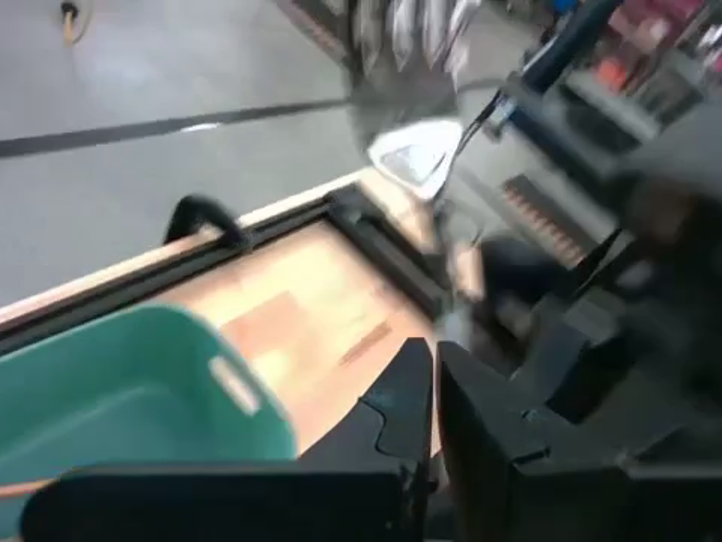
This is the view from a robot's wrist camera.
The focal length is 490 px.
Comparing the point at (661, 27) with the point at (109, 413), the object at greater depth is the point at (661, 27).
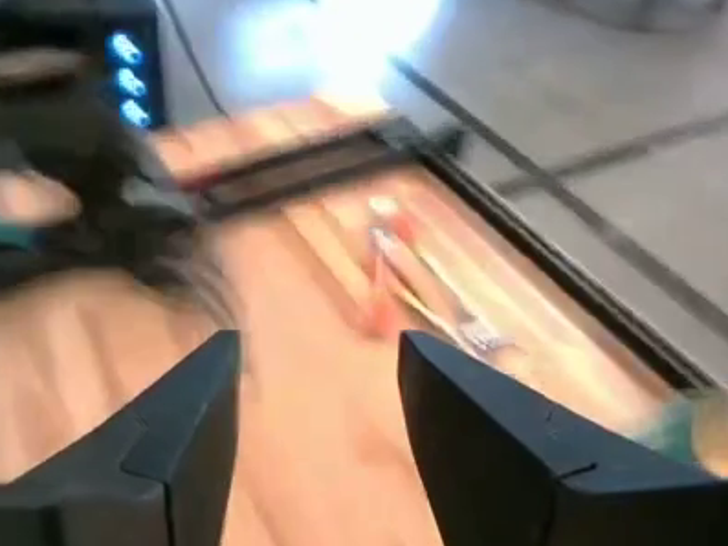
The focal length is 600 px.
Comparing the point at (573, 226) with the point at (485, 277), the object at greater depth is the point at (573, 226).
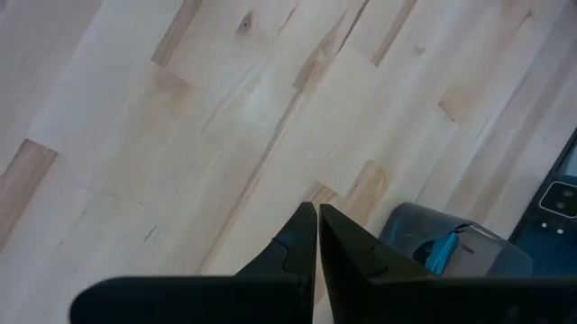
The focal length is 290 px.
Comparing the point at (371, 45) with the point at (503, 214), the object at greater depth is the point at (503, 214).
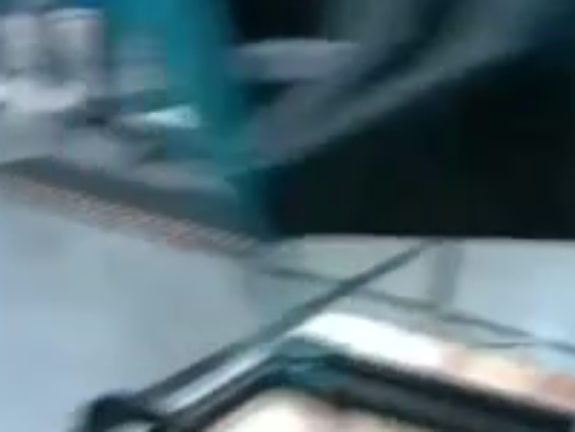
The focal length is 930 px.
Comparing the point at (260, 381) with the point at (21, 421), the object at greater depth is the point at (21, 421).
